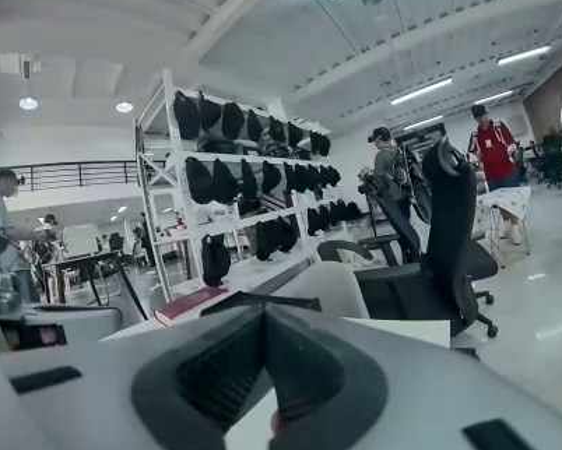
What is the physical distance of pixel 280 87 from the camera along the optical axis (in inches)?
107.21

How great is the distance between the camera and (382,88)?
129.02 inches

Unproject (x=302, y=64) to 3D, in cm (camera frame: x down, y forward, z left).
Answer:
(-209.7, 232.3, -31.9)

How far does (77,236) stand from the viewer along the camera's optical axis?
1297 millimetres

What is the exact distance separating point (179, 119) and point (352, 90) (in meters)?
3.362

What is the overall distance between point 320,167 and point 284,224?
0.945 m

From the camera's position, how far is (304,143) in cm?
213.8

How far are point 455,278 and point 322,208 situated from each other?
1.346 m

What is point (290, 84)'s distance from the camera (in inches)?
106.97

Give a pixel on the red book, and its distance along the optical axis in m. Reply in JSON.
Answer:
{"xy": [186, 301], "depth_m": 0.639}

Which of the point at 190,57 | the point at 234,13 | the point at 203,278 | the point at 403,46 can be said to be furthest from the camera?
the point at 403,46

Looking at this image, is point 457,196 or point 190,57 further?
point 190,57

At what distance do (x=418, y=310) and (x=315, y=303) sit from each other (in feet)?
2.386

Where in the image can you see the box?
(267,294)

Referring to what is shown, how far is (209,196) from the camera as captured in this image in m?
1.014

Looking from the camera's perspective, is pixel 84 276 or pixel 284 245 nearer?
pixel 284 245

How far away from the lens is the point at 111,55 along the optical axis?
106.7 cm

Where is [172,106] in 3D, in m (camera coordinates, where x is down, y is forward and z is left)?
(-0.623, 0.931, 0.575)

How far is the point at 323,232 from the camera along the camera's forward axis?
196.1cm
